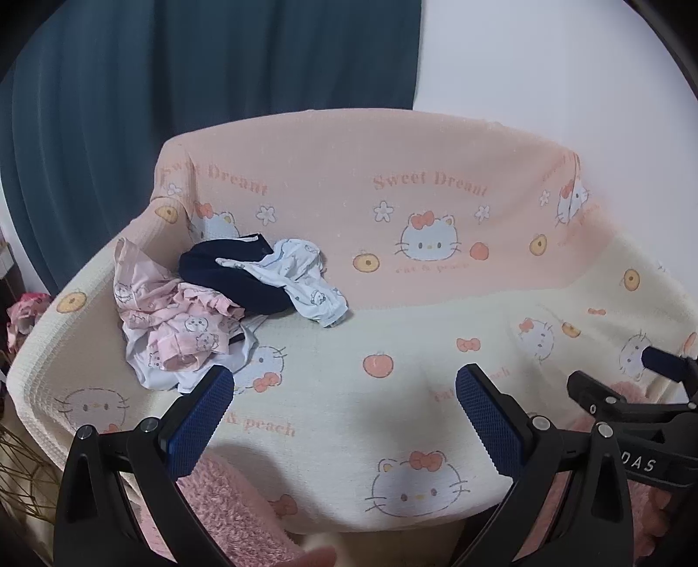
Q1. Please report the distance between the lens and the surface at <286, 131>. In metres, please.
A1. The surface at <286, 131> sits about 0.551 metres away.

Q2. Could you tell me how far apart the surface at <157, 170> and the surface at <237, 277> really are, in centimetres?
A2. It's about 42.3 centimetres.

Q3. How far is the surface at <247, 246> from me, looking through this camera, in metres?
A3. About 0.612 metres.

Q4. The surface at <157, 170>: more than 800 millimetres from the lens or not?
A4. no

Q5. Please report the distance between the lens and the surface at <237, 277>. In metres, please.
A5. It's 0.459 metres away.

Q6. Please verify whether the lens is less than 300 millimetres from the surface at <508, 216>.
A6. no

